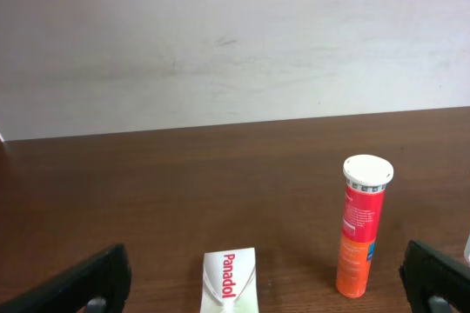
<question>Give me the in-plane correction for aiming the gripper at the white box at x=228, y=268. I need it in centimeters. Tell me briefly.</question>
<answer>Roughly 3.6cm to the left and 13.3cm down.</answer>
<question>L/R offset to the white cap at x=367, y=169 from the tips? I need it in centimeters. Tell me briefly.</question>
<answer>About 7.1cm to the right.</answer>
<question>If the end effector travels 20cm straight along where it's pointed, does it stop short of the white box at x=228, y=268?</question>
<answer>No.</answer>
<question>How far does the arm still need to advance before the fingertips are even with the white cap at x=367, y=169? I need it in centimeters. Tell me briefly.</question>
<answer>About 10.5cm.</answer>
